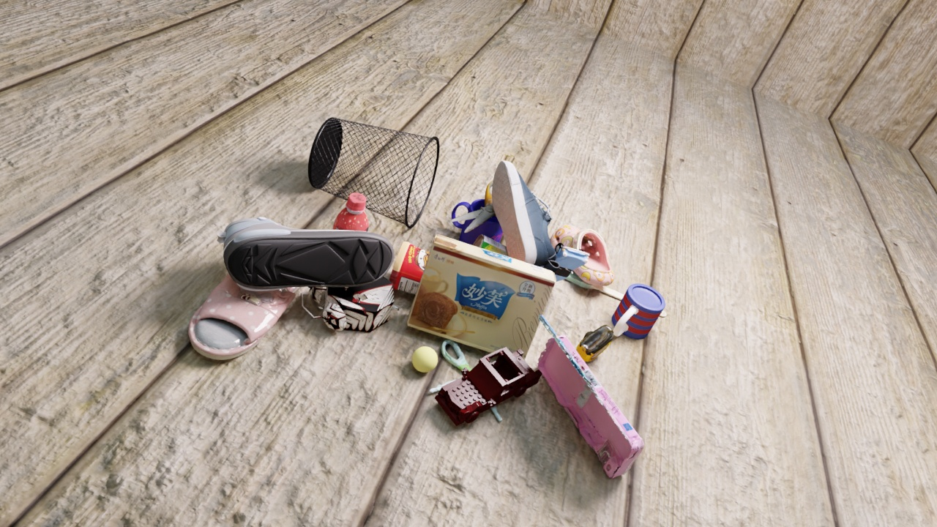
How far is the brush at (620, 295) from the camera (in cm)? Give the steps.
Edge pixels: (568, 276), (666, 316)
Real span parallel to the image plane ≈ 21.2 cm
Apparent span = √((666 − 568)² + (316 − 276)²) = 106 px
Focal length ≈ 670 px
Distance = focal length × real span / apparent span = 670 × 21.2 / 106 = 134.0 cm
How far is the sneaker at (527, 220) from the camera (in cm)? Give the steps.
Edge pixels: (505, 160), (539, 266)
Real span parallel to the image plane ≈ 20.4 cm
Apparent span = √((539 − 505)² + (266 − 160)²) = 111 px
Distance = focal length × real span / apparent span = 670 × 20.4 / 111 = 123.1 cm
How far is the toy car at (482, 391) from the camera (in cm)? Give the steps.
Edge pixels: (445, 413), (524, 359)
Real span parallel to the image plane ≈ 14.5 cm
Apparent span = √((524 − 445)² + (413 − 359)²) = 96 px
Distance = focal length × real span / apparent span = 670 × 14.5 / 96 = 101.2 cm
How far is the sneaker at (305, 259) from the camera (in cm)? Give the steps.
Edge pixels: (223, 254), (393, 254)
Real span parallel to the image plane ≈ 27.0 cm
Apparent span = 393 − 223 = 170 px
Distance = focal length × real span / apparent span = 670 × 27.0 / 170 = 106.4 cm
